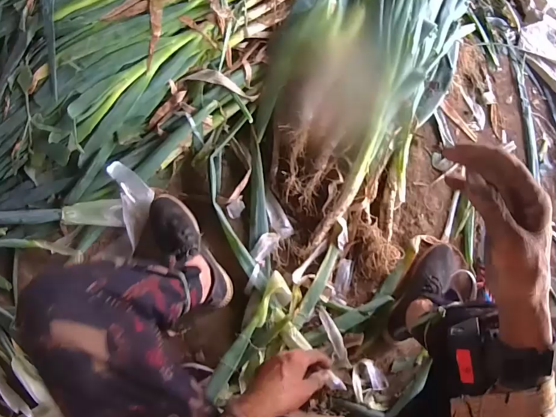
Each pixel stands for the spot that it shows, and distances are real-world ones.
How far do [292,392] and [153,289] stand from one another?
209mm

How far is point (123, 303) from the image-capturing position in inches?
13.97

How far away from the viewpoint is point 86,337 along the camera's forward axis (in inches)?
11.20

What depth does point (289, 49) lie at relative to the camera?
767mm

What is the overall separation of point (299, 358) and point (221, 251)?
382mm

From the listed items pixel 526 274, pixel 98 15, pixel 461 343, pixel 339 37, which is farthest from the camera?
pixel 339 37

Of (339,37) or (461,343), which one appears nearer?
(461,343)

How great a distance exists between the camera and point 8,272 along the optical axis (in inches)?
25.87

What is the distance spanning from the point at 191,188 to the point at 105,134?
0.219 m

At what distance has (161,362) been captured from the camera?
14.25 inches

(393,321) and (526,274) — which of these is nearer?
(526,274)

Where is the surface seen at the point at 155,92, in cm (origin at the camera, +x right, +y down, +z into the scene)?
(-25.2, -23.4, 69.9)

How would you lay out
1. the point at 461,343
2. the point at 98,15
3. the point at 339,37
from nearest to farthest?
the point at 461,343 < the point at 98,15 < the point at 339,37

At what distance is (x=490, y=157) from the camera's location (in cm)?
22.9

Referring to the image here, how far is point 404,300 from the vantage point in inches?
28.69

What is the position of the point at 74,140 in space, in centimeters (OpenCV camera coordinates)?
(-41.1, -13.3, 65.3)

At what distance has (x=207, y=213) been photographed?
0.765 metres

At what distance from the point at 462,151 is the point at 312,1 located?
1.967 feet

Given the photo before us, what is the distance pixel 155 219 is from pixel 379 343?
536 millimetres

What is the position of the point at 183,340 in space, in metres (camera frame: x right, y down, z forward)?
(-0.193, 0.271, 0.702)

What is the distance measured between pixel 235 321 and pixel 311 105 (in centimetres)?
48.2

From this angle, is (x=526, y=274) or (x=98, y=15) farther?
(x=98, y=15)

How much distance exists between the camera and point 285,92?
77.2cm
